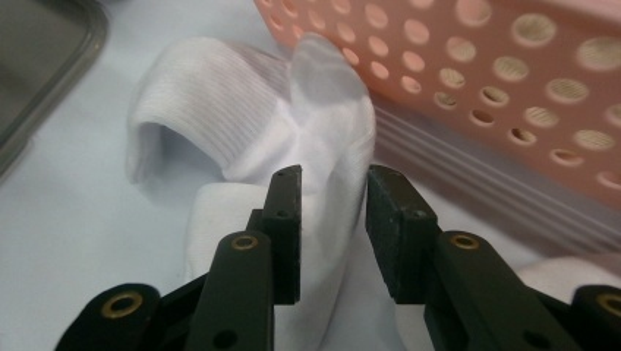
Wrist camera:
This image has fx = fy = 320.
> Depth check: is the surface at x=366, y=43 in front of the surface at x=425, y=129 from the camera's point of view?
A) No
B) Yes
B) Yes
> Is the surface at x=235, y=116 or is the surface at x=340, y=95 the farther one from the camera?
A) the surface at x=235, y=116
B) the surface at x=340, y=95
A) the surface at x=235, y=116
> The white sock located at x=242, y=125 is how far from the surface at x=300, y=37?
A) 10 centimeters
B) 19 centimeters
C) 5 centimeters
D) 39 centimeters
C) 5 centimeters
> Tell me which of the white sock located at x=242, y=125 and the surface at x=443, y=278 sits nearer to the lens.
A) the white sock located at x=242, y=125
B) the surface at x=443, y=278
B) the surface at x=443, y=278
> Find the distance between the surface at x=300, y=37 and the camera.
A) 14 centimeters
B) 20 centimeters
A) 14 centimeters
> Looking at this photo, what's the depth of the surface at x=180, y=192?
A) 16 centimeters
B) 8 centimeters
A) 16 centimeters
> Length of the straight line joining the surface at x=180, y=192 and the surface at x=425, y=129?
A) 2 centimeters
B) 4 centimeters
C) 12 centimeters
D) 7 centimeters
C) 12 centimeters
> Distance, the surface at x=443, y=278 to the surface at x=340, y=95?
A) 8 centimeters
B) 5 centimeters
A) 8 centimeters
